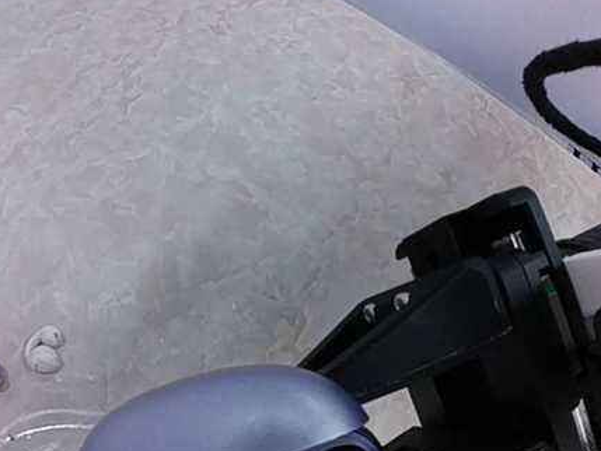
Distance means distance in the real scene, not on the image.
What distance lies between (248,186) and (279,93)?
0.381 ft

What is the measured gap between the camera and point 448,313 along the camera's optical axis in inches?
4.41

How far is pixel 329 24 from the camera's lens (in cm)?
52.3

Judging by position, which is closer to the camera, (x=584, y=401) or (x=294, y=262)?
(x=584, y=401)

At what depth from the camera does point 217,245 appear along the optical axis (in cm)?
33.2

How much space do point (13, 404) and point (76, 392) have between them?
0.040 m

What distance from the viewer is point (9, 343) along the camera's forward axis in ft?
0.849

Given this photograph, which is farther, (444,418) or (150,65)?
(150,65)

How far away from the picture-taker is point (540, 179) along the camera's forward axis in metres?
0.458

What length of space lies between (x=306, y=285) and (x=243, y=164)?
0.110 meters

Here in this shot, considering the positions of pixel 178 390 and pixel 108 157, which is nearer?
pixel 178 390

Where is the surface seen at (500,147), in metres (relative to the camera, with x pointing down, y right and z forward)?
(-0.080, 0.202, 0.469)

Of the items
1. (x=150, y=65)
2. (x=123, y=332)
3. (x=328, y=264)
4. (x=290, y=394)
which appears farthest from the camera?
(x=150, y=65)

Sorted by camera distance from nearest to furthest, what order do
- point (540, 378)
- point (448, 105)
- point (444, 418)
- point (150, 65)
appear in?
point (540, 378) → point (444, 418) → point (150, 65) → point (448, 105)

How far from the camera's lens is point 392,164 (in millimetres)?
416

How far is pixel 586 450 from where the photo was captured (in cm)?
11.0

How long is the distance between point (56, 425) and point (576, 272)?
0.264 m

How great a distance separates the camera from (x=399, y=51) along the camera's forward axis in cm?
52.7

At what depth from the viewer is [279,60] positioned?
464 mm

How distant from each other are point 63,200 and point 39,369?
12.3 cm

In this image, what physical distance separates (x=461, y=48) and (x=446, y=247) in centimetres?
53.8

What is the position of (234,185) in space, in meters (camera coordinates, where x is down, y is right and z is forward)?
(-0.029, -0.049, 0.364)

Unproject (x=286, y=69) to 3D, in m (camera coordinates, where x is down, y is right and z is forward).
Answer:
(-0.149, -0.015, 0.458)
